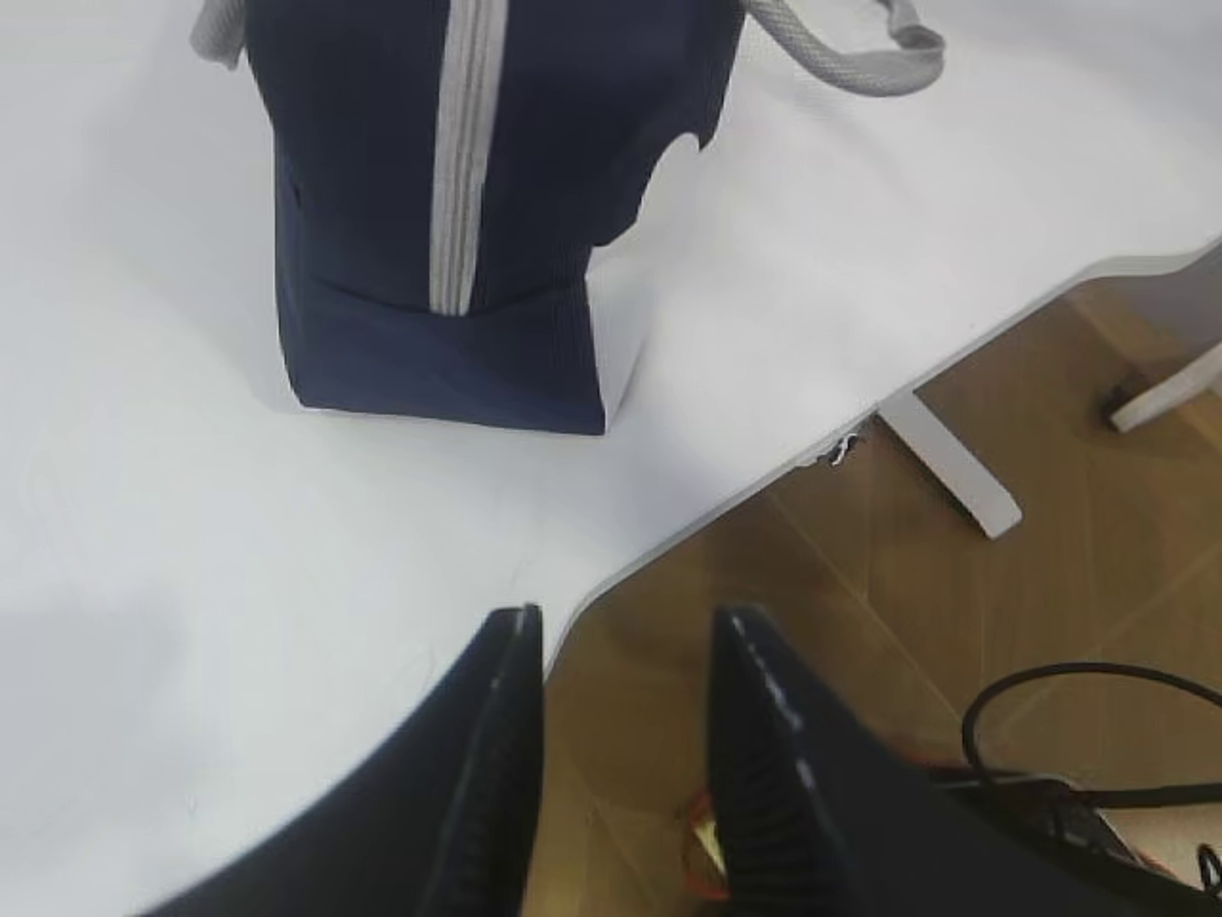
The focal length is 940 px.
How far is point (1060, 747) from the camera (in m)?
1.179
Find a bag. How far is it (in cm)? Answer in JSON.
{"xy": [468, 144], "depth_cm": 26.4}
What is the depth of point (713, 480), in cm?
41.7
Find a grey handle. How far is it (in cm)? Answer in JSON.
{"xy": [902, 71], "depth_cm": 32.9}
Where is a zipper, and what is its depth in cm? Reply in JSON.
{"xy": [472, 56], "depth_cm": 24.9}
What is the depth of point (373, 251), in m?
0.301
